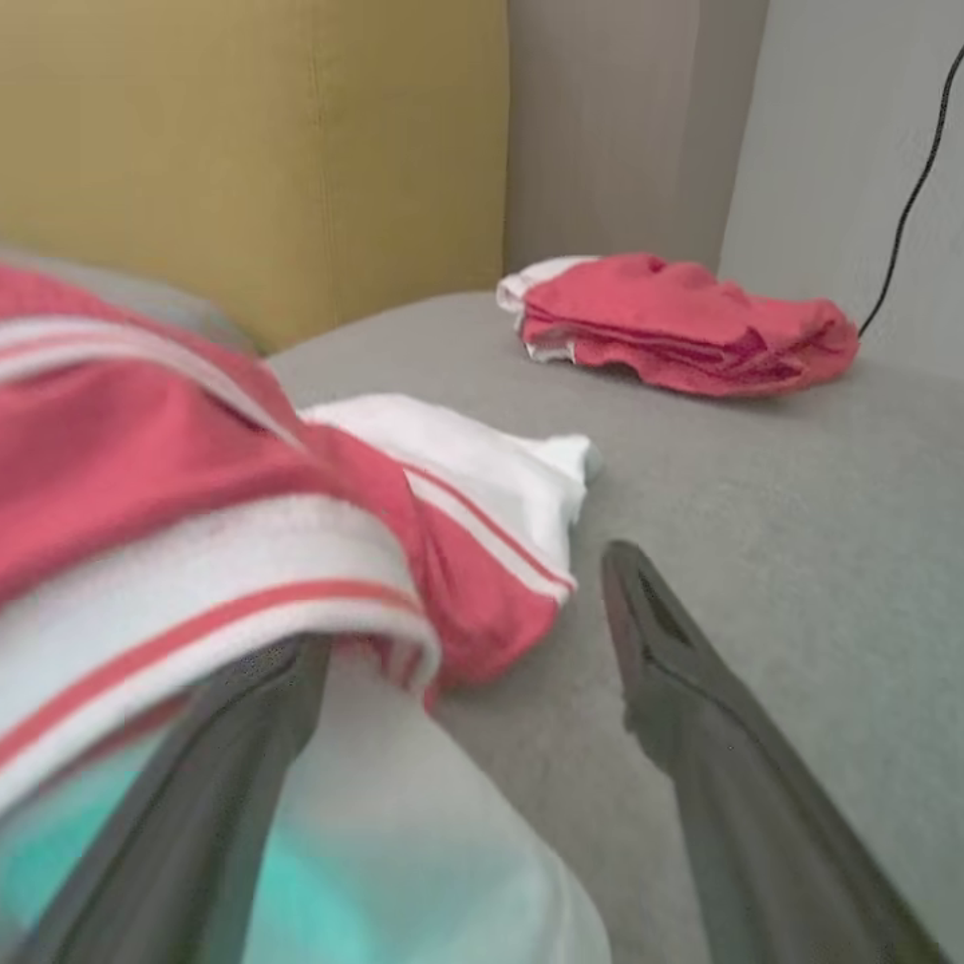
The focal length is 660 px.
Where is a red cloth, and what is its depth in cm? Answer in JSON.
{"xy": [708, 339], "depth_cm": 30.9}
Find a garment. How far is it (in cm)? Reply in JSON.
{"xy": [76, 493], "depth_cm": 9.1}
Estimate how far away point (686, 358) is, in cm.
31.9
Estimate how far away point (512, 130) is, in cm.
73.5
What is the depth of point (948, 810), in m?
0.152
